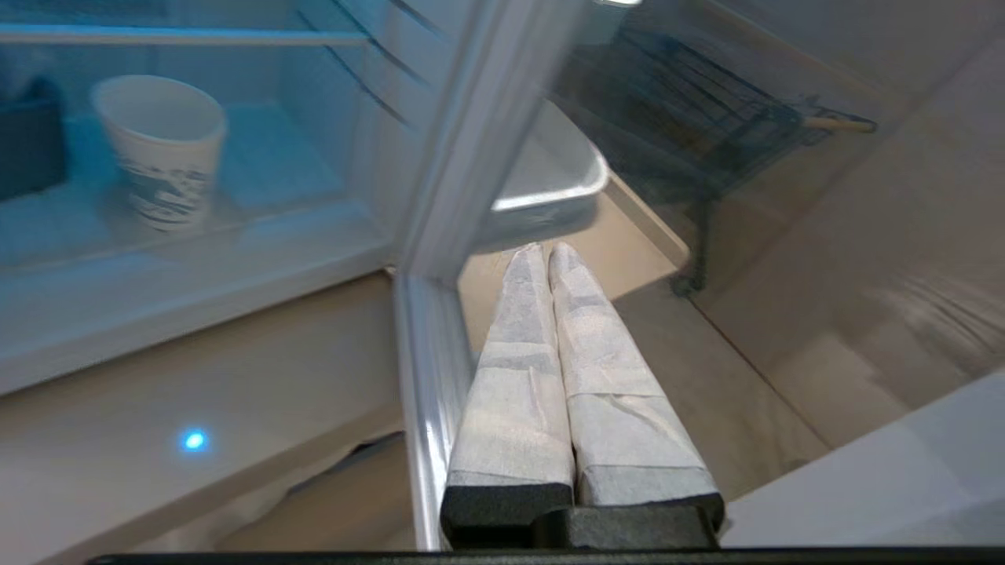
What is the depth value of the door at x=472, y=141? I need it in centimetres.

About 38 cm.

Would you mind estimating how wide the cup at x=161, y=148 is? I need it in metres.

About 0.08 m.

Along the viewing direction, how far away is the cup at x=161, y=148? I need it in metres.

About 0.36 m.

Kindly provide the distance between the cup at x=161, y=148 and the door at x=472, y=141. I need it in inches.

About 9 in.

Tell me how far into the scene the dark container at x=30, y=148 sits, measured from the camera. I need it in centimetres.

About 38 cm.

